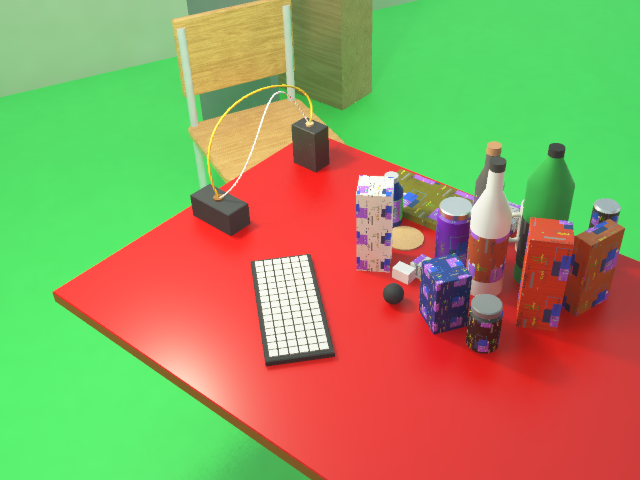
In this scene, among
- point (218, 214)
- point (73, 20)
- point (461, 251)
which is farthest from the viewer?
point (73, 20)

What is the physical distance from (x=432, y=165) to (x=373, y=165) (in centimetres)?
146.4

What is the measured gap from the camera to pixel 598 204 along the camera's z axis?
163.1 centimetres

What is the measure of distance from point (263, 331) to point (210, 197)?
41.7 centimetres

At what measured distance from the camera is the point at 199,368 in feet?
4.888

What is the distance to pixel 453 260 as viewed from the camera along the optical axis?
4.963 feet

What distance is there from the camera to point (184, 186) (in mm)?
3371

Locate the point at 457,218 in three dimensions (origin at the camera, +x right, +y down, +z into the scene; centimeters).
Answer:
(27.2, -4.3, 159.4)

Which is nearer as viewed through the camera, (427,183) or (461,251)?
(461,251)

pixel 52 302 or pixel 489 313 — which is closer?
pixel 489 313

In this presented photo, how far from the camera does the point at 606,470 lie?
1285 mm

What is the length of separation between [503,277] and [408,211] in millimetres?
281

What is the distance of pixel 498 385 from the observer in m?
1.434

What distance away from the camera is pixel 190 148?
361.4 centimetres

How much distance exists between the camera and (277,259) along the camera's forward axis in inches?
67.31

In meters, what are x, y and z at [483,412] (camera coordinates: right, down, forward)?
(0.282, 0.297, 1.387)

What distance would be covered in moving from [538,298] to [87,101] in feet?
10.049
